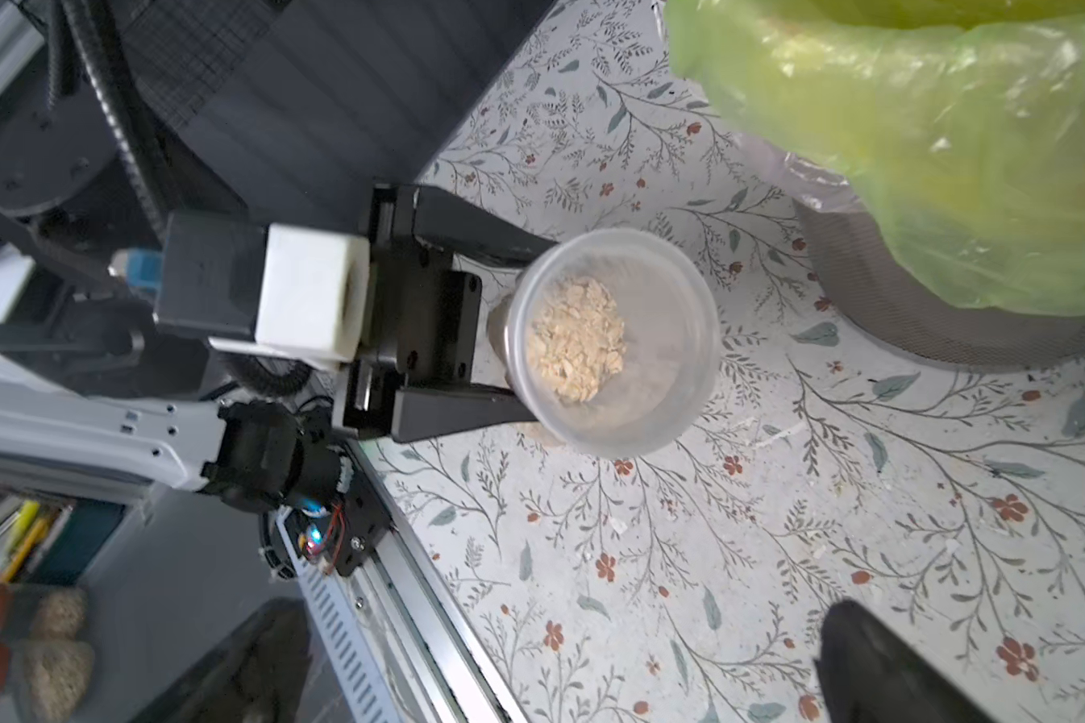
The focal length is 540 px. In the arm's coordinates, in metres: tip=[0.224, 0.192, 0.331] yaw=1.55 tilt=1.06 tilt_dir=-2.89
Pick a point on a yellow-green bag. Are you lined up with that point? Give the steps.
Yellow-green bag: at (1056, 40)
Going straight down, the gripper lands at: (790, 656)
Error right in the picture ≈ 0.120 m
Error up in the picture ≈ 0.121 m
Picture right, in the arm's axes = (cos(yaw), sin(yaw)) = (cos(1.55), sin(1.55)) = (0.021, 1.000)
Picture up, in the arm's axes = (-sin(yaw), cos(yaw)) = (-1.000, 0.021)
Move = error right × picture right + error up × picture up = 0.120 × (0.021, 1.000) + 0.121 × (-1.000, 0.021) = (-0.118, 0.123) m
Target = tip + move = (0.224, 0.192) + (-0.118, 0.123) = (0.106, 0.315) m
Length of the move = √((-0.118)² + 0.123²) = 0.170 m
Lined up (within 0.02 m)? 0.170 ≥ 0.02, so no
